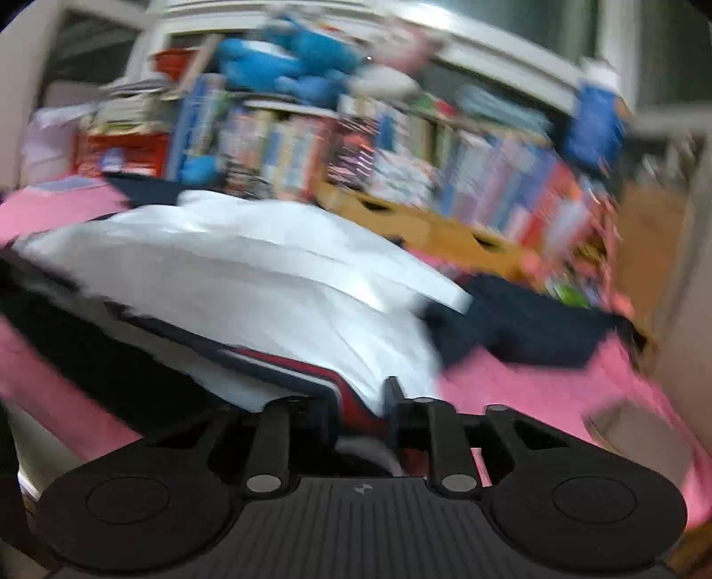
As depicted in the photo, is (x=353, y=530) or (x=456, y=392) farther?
(x=456, y=392)

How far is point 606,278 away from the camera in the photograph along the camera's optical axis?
43.6cm

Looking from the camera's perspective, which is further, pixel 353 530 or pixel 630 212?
pixel 630 212

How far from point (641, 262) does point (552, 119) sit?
15.77 inches

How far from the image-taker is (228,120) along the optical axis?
0.621 meters

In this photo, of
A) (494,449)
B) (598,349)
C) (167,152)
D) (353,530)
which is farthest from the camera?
(167,152)

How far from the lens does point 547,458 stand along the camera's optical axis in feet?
0.197

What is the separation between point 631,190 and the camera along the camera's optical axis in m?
0.493

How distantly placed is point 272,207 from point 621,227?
0.660m

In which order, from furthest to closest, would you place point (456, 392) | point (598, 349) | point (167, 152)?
1. point (167, 152)
2. point (598, 349)
3. point (456, 392)

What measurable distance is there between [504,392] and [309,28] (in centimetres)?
79.1

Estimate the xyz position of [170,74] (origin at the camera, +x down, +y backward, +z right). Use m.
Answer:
(-0.566, -0.556, -0.465)

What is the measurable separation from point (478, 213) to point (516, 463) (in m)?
0.671

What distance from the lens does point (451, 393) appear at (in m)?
0.236

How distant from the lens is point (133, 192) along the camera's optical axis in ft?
1.475

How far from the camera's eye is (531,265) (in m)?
0.553

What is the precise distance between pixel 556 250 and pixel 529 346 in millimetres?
276

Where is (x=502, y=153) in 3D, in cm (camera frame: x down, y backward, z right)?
(-32.4, -60.3, 29.1)

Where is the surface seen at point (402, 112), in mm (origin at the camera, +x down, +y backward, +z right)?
(-427, -638, 87)

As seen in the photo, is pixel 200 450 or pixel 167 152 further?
pixel 167 152

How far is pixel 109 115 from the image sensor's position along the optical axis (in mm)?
557

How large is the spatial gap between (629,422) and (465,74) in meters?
0.844

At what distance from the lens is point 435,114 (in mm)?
630
